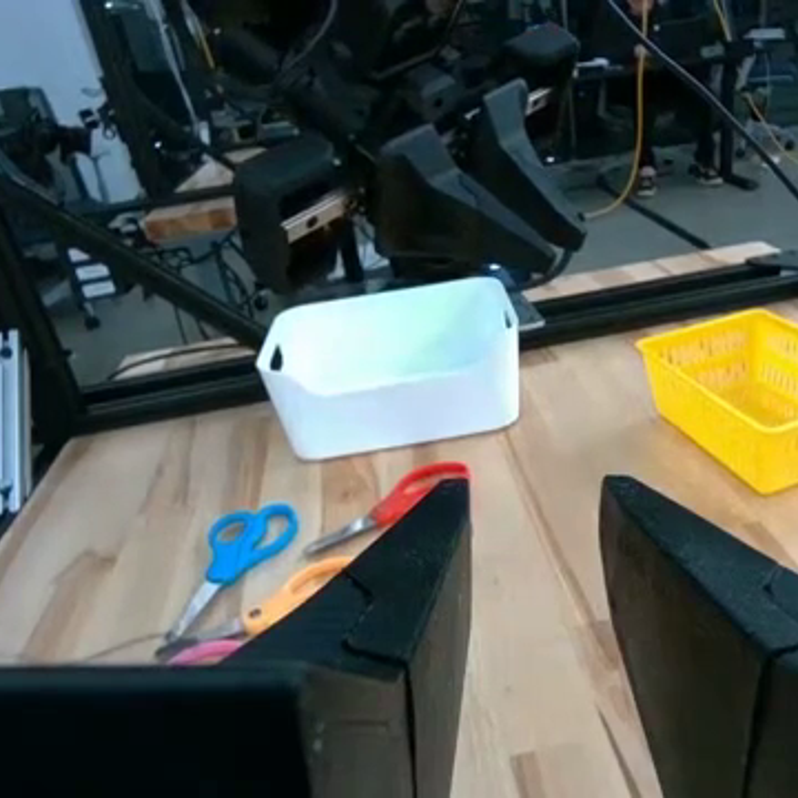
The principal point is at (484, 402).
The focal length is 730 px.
Give the scissors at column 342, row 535's coordinates in the camera frame, in centimetres, with axes x right, y down, z forward. -> (-8.7, 9.1, 46.1)
